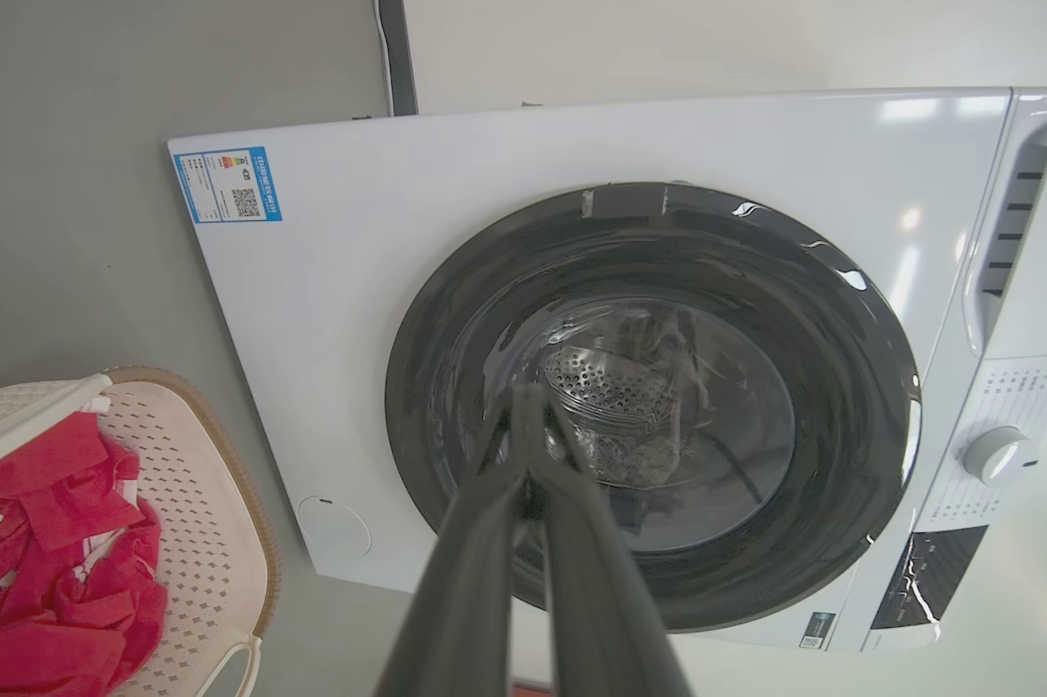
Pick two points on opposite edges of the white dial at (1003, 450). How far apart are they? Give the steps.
Actual size ≈ 5.2 cm
Endpoints: (978, 477), (1021, 433)
Size in pixels = √((1021 − 978)² + (477 − 433)²) = 62 px
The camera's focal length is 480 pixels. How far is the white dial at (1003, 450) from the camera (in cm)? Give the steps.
Distance from the camera = focal length × actual size / size in pixels = 480 × 5.2 / 62 = 40.3 cm
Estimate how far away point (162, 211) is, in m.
0.46
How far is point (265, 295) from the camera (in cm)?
45.9
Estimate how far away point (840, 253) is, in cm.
36.5
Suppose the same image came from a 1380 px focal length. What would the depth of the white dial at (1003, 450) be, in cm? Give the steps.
Distance from the camera = focal length × actual size / size in pixels = 1380 × 5.2 / 62 = 115.7 cm
